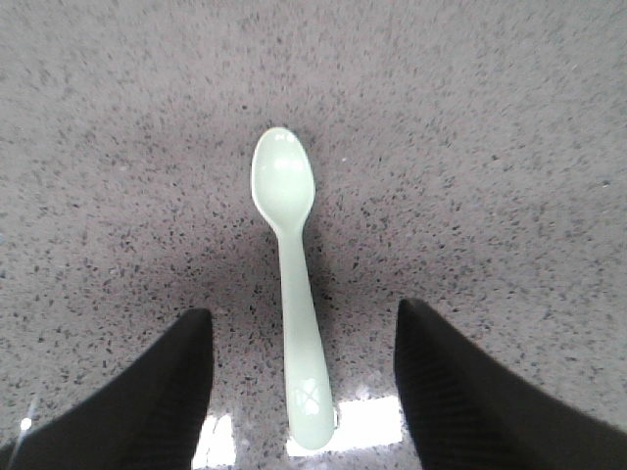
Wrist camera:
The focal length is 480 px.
Operator: How far is the fingertip position from the spoon? A rough figure will do.
Robot: That's about 14 cm.
